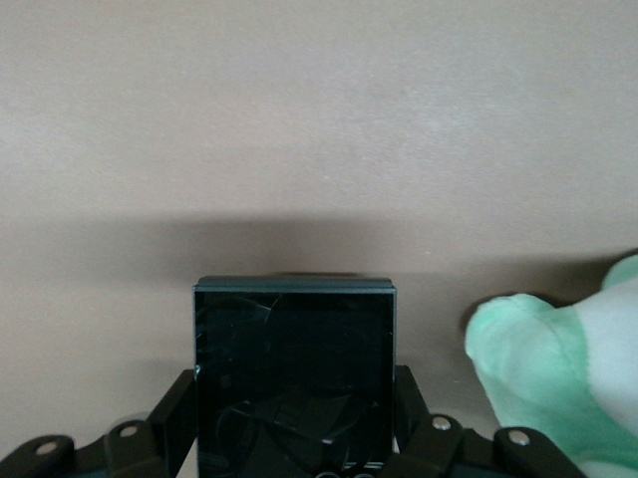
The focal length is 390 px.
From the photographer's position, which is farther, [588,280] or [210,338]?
[588,280]

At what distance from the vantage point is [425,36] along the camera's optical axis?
0.153 metres

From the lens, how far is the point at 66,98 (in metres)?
0.160

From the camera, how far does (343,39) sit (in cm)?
15.4

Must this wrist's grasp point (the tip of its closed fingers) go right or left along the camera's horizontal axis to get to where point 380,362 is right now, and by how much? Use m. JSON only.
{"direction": "right", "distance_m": 0.032}

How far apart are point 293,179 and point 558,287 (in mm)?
124

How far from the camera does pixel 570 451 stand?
10.2cm

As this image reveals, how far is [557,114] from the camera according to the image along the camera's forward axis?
0.156m

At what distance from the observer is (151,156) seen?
16.3 cm

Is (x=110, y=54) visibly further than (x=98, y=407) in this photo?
No

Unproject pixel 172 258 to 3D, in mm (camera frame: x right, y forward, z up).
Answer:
(-65, 169, -8)

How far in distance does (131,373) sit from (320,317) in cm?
10.1

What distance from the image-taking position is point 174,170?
163mm

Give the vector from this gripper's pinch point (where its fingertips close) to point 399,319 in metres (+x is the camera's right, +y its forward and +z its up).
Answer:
(0.045, 0.006, 0.025)

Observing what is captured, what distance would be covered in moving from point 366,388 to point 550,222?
0.343ft

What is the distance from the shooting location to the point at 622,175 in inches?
6.27

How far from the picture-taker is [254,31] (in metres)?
0.155

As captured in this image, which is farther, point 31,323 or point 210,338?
point 31,323

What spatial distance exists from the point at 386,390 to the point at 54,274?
15.2 centimetres

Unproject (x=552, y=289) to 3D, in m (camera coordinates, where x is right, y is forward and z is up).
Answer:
(0.101, 0.167, -0.021)

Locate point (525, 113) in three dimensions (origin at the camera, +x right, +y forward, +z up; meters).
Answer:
(0.084, 0.157, 0.052)

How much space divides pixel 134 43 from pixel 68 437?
14.5 cm

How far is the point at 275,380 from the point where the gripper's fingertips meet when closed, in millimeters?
26

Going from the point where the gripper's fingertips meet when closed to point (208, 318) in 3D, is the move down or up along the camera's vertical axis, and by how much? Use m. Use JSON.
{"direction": "up", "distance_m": 0.031}

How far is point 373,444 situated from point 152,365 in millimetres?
105
